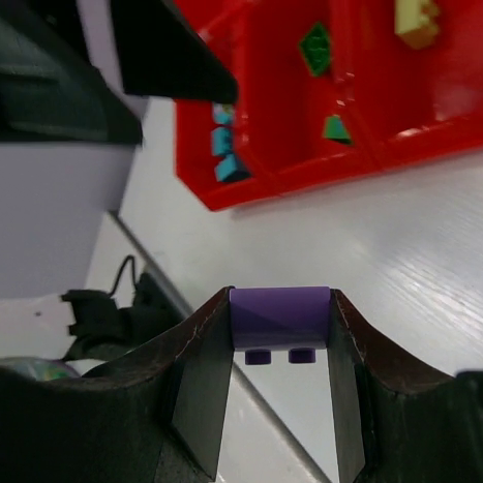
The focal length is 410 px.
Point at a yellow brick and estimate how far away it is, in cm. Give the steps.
Location: (418, 19)
Edge pixels: (394, 24), (438, 24)
Span in the image = 438 - 394 = 44 px
Real span ≈ 3.4 cm
Depth = focal length · real span / span in the image = 410 · 3.4 / 44 = 31.7 cm
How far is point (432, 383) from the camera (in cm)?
6.6
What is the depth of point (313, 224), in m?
0.419
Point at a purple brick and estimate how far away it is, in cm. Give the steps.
Location: (279, 322)
Edge pixels: (280, 288), (280, 350)
Span in the image = 350 - 288 = 62 px
Real span ≈ 2.0 cm
Depth = focal length · real span / span in the image = 410 · 2.0 / 62 = 13.2 cm
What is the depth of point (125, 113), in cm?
14.8
